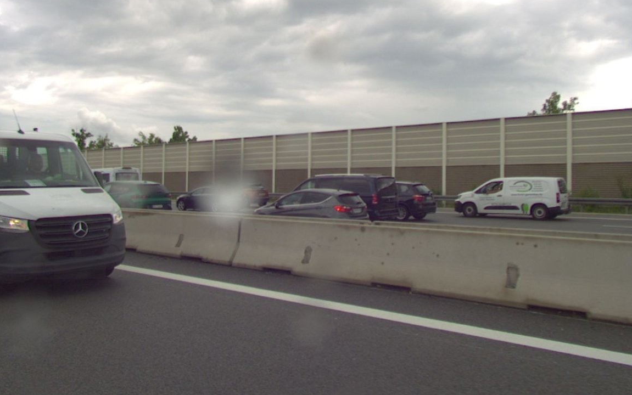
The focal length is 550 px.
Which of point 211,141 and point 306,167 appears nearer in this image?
point 306,167

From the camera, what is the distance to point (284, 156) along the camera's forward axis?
159 ft

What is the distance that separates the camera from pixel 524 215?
24.1 m

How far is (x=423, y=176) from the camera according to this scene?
132ft

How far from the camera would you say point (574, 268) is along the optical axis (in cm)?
620

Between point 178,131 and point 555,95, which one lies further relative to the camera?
point 178,131

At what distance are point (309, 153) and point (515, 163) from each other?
16834 millimetres

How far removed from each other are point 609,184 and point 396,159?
13.9 metres

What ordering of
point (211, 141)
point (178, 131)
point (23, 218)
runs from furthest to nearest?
1. point (178, 131)
2. point (211, 141)
3. point (23, 218)

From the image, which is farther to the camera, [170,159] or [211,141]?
[170,159]

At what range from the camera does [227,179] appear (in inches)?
2065

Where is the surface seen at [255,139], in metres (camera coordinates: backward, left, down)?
(-50.51, 5.65, -5.25)

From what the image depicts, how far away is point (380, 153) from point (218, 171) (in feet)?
59.9

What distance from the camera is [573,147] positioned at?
3460 centimetres

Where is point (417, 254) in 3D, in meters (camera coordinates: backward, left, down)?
(-7.27, -1.30, 0.71)

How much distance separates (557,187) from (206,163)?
37.8m

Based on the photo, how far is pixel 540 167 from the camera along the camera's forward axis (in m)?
35.7

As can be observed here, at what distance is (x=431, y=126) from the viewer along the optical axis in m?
40.2

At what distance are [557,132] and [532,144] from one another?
1.57 metres

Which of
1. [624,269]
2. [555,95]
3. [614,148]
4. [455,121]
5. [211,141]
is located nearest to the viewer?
[624,269]

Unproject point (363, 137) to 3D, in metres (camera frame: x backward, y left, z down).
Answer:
(-43.55, -3.70, -4.58)

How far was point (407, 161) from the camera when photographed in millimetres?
41321

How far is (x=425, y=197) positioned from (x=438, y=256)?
16.1 metres
